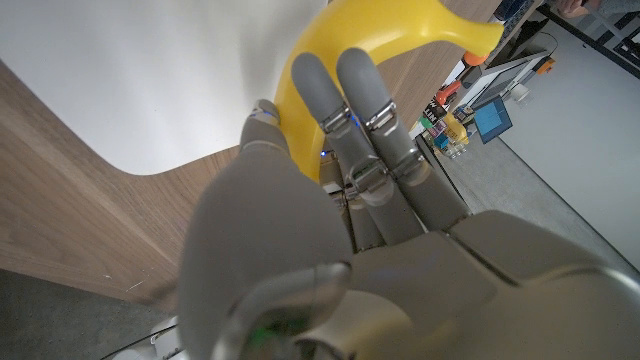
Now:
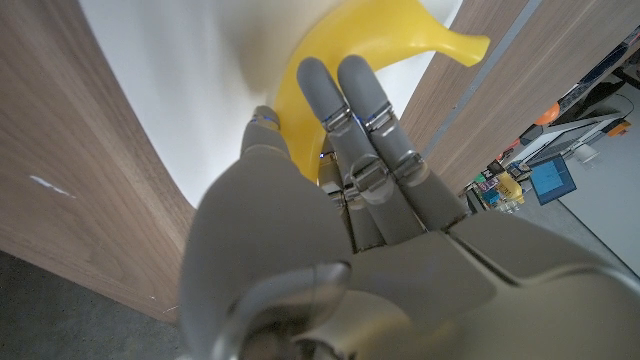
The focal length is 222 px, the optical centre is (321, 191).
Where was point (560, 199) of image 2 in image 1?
[500, 136]
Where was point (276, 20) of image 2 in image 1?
out of view
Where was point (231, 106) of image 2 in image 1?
[122, 46]
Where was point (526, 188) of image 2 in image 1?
[472, 131]
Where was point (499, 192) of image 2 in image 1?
[448, 136]
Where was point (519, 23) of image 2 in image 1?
out of view
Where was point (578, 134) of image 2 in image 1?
[513, 74]
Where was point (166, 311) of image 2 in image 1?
[129, 289]
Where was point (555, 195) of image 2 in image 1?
[495, 133]
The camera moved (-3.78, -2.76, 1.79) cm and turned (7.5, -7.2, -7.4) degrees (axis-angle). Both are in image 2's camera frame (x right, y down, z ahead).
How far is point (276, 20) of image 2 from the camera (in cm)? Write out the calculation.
In image 1: out of view, so can't triangulate
Depth by eye ≈ 12.3 cm
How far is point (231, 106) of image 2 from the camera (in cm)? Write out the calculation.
In image 1: (122, 46)
Lens distortion: small, but non-square pixels can throw off triangulation
Depth by eye ≈ 15.5 cm
